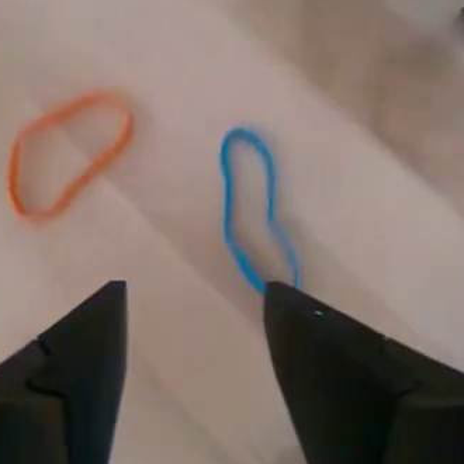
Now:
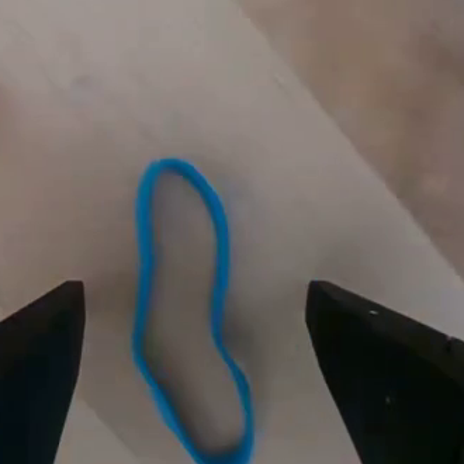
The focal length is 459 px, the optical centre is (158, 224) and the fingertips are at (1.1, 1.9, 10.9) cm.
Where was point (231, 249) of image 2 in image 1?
[276, 174]
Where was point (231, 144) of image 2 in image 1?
[269, 117]
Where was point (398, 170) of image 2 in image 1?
[373, 120]
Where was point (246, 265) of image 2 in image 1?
[286, 181]
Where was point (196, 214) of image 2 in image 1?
[253, 156]
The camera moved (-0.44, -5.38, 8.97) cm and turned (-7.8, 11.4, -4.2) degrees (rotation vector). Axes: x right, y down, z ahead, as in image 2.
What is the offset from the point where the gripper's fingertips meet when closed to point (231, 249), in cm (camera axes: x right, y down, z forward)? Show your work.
Match in image 1: (276, 174)
Lens distortion: small
Corrected for the turn = (276, 174) rotated by (7.8, -11.4, 4.2) degrees = (189, 117)
Parallax in y = 117 - 249 = -132 px
Pixels from centre = 117 - 224 = -107 px
Depth = (focal length * move down - pixels from centre * move ahead) / parallax = (459 * (-5.38) - (-107) * 8.97) / (-132) = (-2469.42 - (-959.79)) / (-132) = -1509.63 / (-132) = 11.4 cm
Right of the camera = (x - centre x) * depth / focal length = (231 - 158) * 11.4 / 459 = 1.8 cm
Down from the camera = (y - centre y) * depth / focal length = (249 - 224) * 11.4 / 459 = 0.6 cm
From the fingertips = (right, down, depth) - fingertips = (1.8, 0.6, 11.4) - (1.1, 1.9, 10.9) = (0.7, -1.3, 0.5) cm
Is that point where the fingertips would close? maybe
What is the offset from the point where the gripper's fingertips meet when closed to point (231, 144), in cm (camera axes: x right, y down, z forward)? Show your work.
Match in image 1: (269, 117)
Lens distortion: small
Corrected for the turn = (269, 117) rotated by (7.8, -11.4, 4.2) degrees = (188, 58)
Parallax in y = 58 - 144 = -86 px
Pixels from centre = 58 - 224 = -166 px
Depth = (focal length * move down - pixels from centre * move ahead) / parallax = (459 * (-5.38) - (-166) * 8.97) / (-86) = (-2469.42 - (-1489.02)) / (-86) = -980.4 / (-86) = 11.4 cm
Right of the camera = (x - centre x) * depth / focal length = (231 - 158) * 11.4 / 459 = 1.8 cm
Down from the camera = (y - centre y) * depth / focal length = (144 - 224) * 11.4 / 459 = -2.0 cm
From the fingertips = (right, down, depth) - fingertips = (1.8, -2.0, 11.4) - (1.1, 1.9, 10.9) = (0.7, -3.9, 0.5) cm
Is that point where the fingertips would close? no
